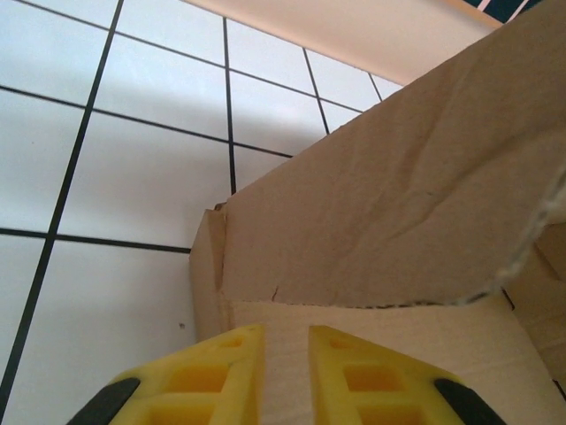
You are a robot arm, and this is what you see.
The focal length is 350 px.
Question: Which is further off, pixel (196, 113) or pixel (338, 71)?
Answer: pixel (338, 71)

Question: Which is further off, pixel (263, 264) or pixel (358, 234)?
Answer: pixel (263, 264)

Question: Which is further off, pixel (425, 44) or pixel (279, 405)?
Answer: pixel (425, 44)

Question: Estimate the camera's range to pixel (217, 64). Report lengths in cm. Just the number.
Answer: 32.6

